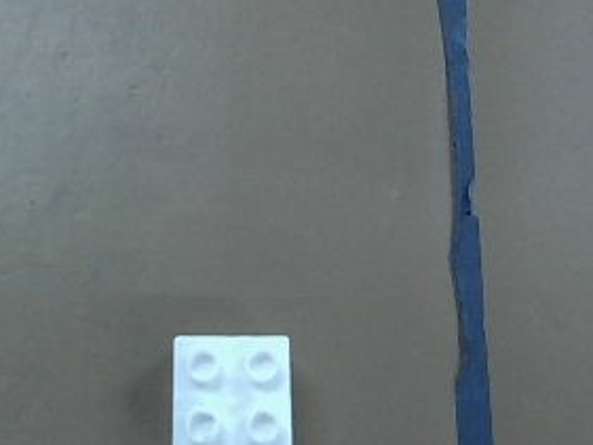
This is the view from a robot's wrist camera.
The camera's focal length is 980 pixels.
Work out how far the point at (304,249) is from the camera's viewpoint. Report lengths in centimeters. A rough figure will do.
It's roughly 30 cm from the lens.
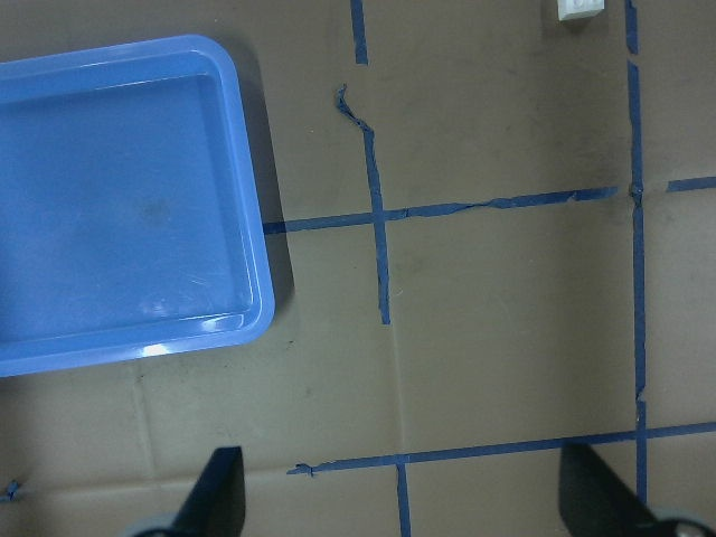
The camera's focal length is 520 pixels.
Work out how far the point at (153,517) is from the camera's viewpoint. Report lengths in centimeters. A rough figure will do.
It's roughly 53 cm from the lens.
